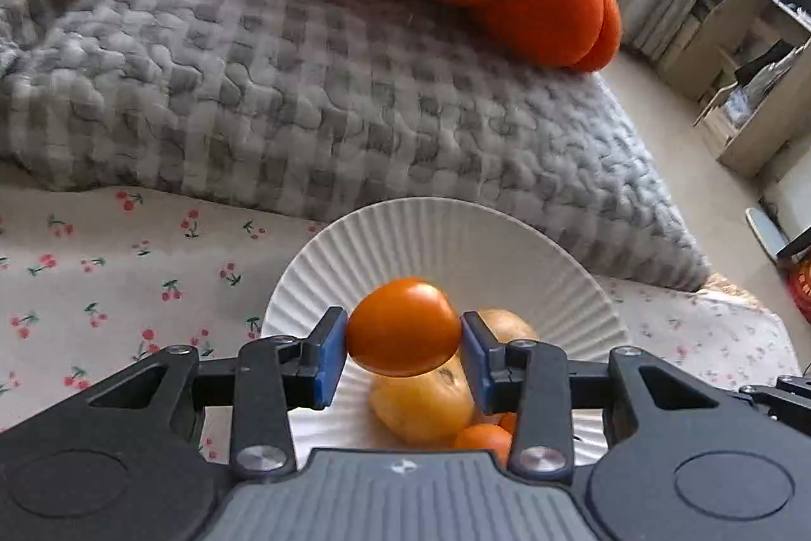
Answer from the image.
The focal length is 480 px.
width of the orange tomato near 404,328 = 1.3 inches
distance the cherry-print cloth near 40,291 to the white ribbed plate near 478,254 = 9.8 inches
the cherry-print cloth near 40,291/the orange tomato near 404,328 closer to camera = The orange tomato
